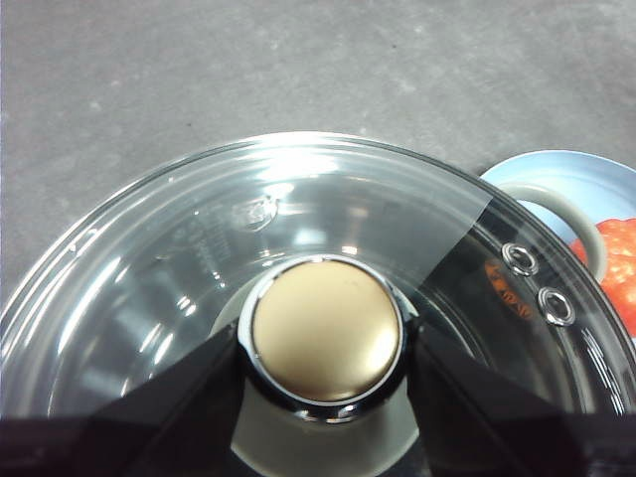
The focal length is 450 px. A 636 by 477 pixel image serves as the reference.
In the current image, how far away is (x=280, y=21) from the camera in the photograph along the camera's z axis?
18.63 inches

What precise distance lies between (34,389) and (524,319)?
19.6 centimetres

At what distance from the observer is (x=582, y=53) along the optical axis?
465 mm

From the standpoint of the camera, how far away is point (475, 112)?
0.42 metres

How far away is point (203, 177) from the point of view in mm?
214

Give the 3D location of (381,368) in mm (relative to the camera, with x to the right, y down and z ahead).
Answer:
(13, 30, 106)

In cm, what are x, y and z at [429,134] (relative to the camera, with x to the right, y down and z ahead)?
(9.4, -9.4, 40.6)

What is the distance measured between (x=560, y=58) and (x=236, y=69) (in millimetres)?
326

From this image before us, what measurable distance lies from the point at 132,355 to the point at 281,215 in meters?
0.09

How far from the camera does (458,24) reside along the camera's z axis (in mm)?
480

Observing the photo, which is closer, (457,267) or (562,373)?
(562,373)

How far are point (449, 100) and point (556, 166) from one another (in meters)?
0.11

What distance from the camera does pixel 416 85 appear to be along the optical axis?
0.43 meters

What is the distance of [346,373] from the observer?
0.344 feet

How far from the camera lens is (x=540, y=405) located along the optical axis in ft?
0.27

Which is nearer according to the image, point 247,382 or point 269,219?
point 247,382

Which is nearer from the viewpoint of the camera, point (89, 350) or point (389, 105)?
point (89, 350)

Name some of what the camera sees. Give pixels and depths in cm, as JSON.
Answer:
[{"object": "pale round knob", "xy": [326, 330], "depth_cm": 11.0}]
